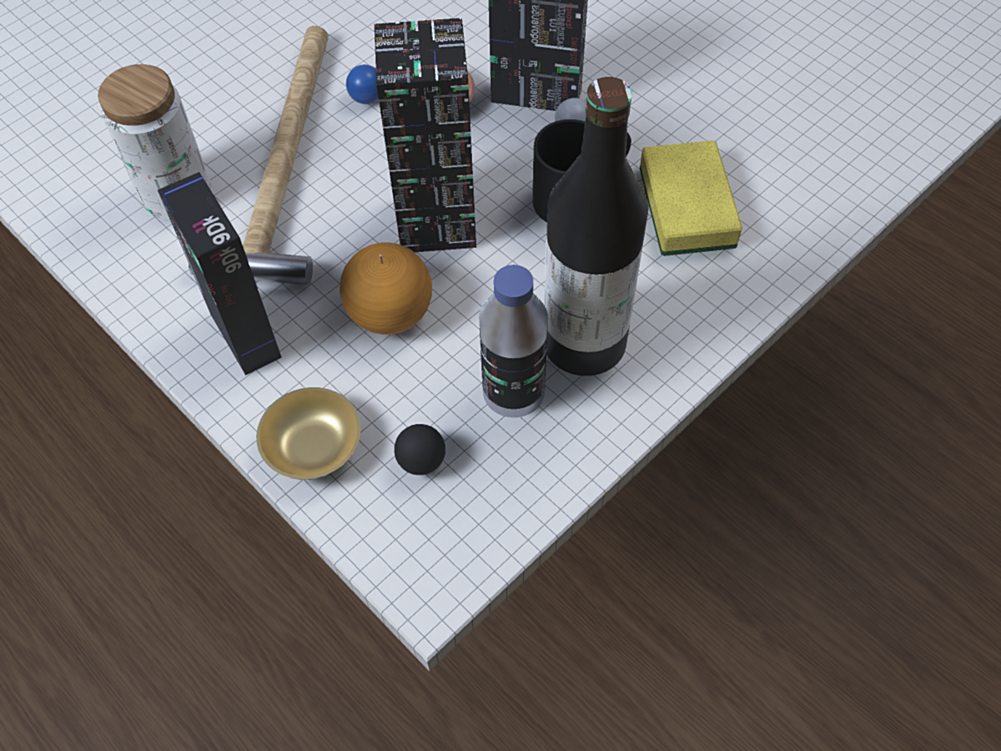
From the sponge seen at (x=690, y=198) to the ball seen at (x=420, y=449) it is 36.4 cm.
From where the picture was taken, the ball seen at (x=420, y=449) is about 87.3 cm away.
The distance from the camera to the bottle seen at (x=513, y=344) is 83.4 cm.
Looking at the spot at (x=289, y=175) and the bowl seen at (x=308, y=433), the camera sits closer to the bowl seen at (x=308, y=433).
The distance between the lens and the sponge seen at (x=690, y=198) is 101.8 cm.
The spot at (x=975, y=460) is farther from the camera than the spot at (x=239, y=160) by 62.2 cm.
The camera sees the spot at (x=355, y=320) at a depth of 94.4 cm.
